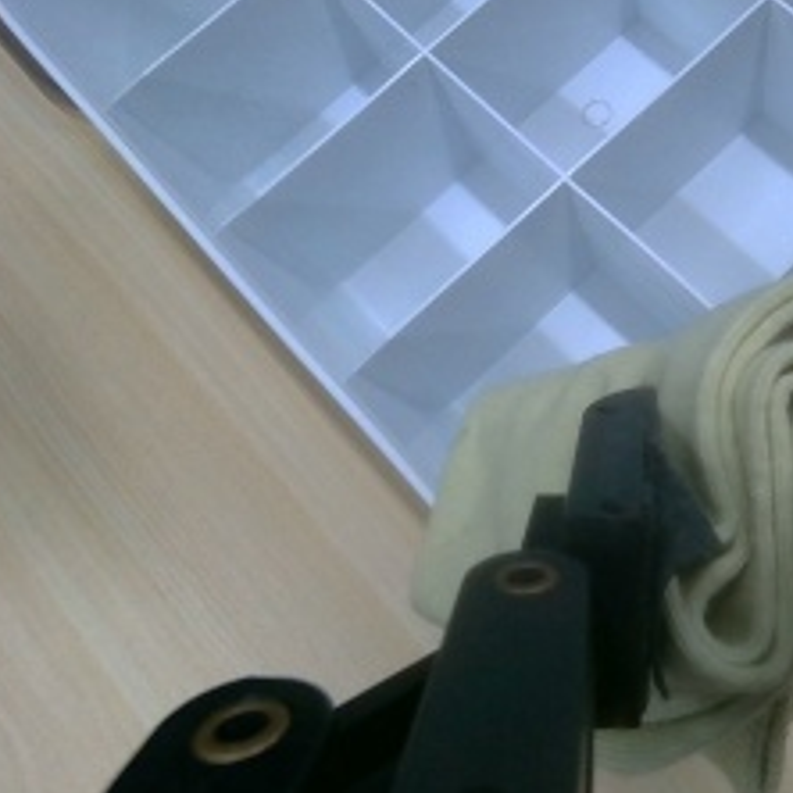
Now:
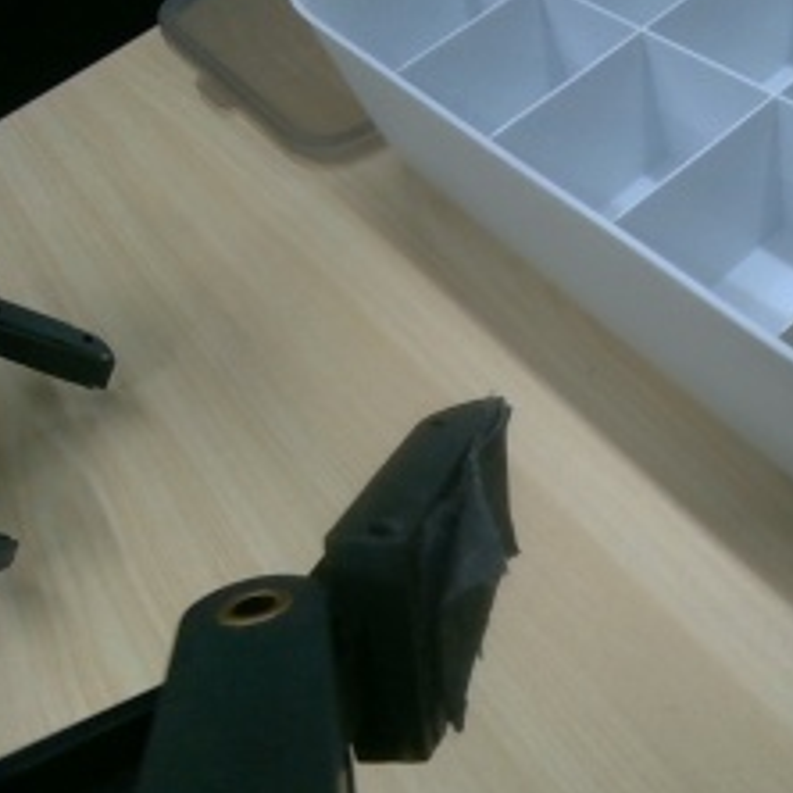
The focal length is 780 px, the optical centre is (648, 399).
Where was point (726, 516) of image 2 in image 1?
hidden
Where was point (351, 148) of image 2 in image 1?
hidden
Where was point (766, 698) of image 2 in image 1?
hidden
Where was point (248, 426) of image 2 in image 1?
[43, 465]
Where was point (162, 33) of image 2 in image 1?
out of view
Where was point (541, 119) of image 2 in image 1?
[313, 167]
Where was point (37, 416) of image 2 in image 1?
out of view
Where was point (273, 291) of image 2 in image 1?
[51, 292]
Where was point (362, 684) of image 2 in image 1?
on the gripper
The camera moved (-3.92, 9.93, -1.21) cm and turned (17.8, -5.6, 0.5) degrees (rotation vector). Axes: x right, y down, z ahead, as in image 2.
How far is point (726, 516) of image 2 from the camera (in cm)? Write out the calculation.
Match in image 1: hidden, so can't triangulate
Estimated depth ~ 22.6 cm
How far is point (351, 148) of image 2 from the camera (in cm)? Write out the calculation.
Match in image 1: hidden, so can't triangulate
Estimated depth ~ 35.7 cm
